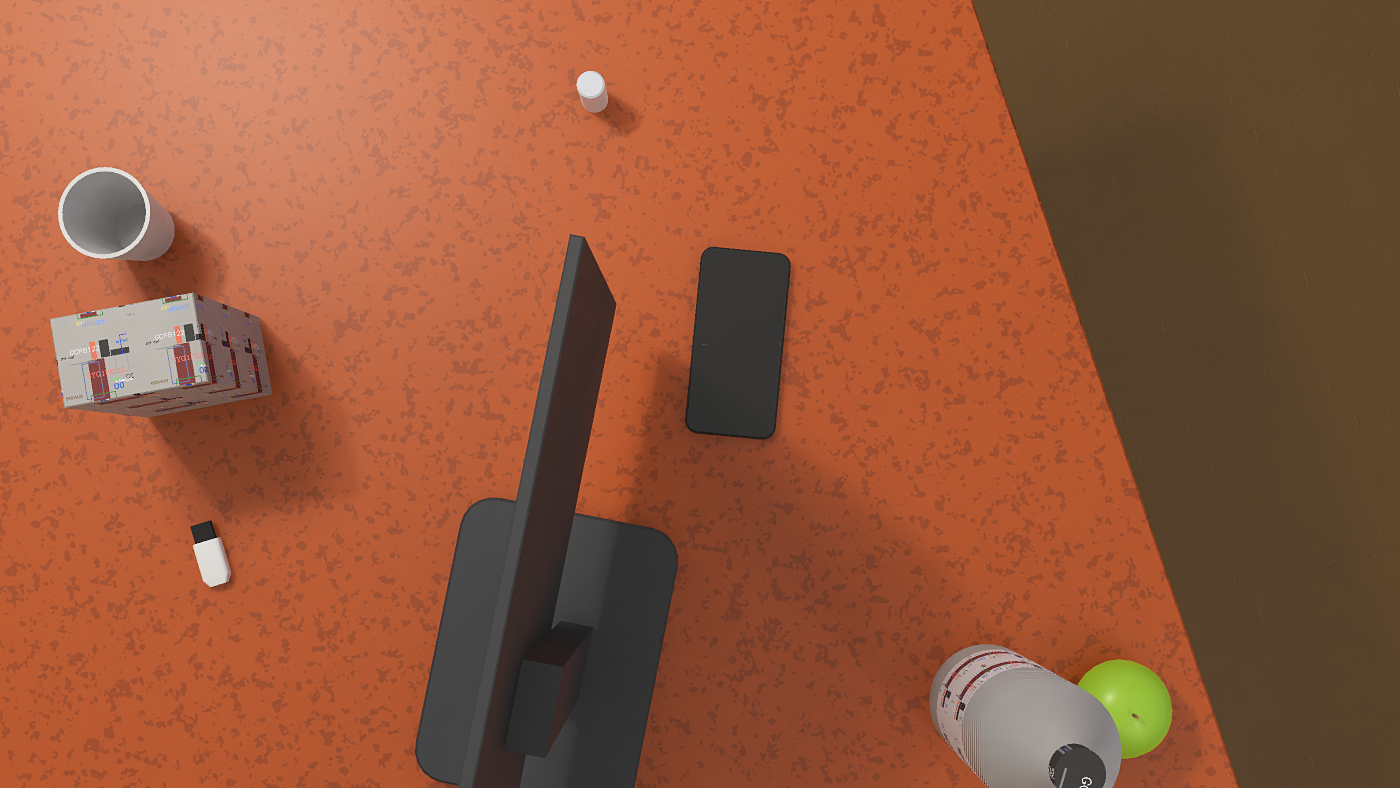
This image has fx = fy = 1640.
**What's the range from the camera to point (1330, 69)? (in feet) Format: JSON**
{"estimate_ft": 7.2}

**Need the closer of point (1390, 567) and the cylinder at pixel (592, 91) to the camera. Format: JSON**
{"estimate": "cylinder at pixel (592, 91)"}

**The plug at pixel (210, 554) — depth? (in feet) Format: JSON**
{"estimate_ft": 4.1}

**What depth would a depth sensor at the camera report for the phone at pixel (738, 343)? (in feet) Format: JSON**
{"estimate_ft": 4.1}

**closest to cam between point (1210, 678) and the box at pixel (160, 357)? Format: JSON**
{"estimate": "box at pixel (160, 357)"}

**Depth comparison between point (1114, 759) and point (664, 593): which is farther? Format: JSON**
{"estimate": "point (664, 593)"}

